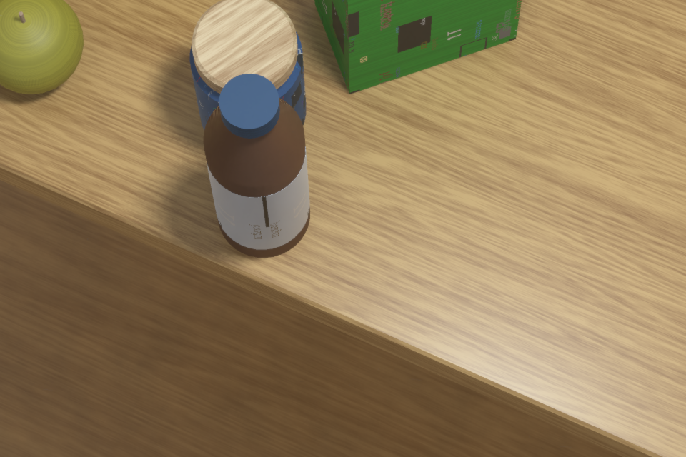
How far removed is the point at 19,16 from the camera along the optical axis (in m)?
1.260

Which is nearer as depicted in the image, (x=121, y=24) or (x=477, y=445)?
(x=121, y=24)

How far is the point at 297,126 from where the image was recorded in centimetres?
117.0

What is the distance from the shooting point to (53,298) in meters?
2.135

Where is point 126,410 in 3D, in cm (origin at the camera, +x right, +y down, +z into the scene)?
(-20.1, 16.9, 209.8)

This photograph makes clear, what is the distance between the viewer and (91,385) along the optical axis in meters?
2.107

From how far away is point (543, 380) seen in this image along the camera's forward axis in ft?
4.117

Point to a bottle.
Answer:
(257, 168)

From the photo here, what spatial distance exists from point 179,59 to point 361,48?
125 millimetres

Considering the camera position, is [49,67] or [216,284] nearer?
[49,67]

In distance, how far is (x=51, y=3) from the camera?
1278 millimetres

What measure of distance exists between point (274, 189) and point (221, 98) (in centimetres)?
7.2

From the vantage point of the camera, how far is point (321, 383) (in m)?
2.105

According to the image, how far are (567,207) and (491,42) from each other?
0.108m

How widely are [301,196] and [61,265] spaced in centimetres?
95.6

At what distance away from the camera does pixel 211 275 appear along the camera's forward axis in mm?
2141

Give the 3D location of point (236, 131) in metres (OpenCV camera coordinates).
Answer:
(-0.053, -0.049, 1.130)

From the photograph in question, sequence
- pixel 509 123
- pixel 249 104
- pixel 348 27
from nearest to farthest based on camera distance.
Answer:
1. pixel 249 104
2. pixel 348 27
3. pixel 509 123
